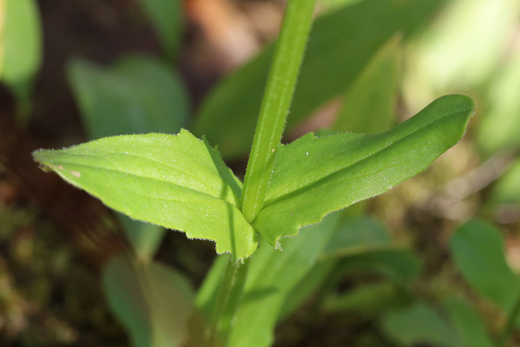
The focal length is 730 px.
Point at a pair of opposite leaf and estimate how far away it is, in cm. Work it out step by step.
Pixel: (293, 183)
Opposite edges: (36, 160), (462, 134)
Apparent size = sqrt((462 - 36)^2 + (160 - 134)^2) = 427 px
Physical size: about 4.9 cm
Depth = focal length * physical size / apparent size = 730 * 4.9 / 427 = 8.4 cm
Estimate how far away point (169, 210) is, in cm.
8.2
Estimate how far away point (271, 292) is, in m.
0.115
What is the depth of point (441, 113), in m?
0.081
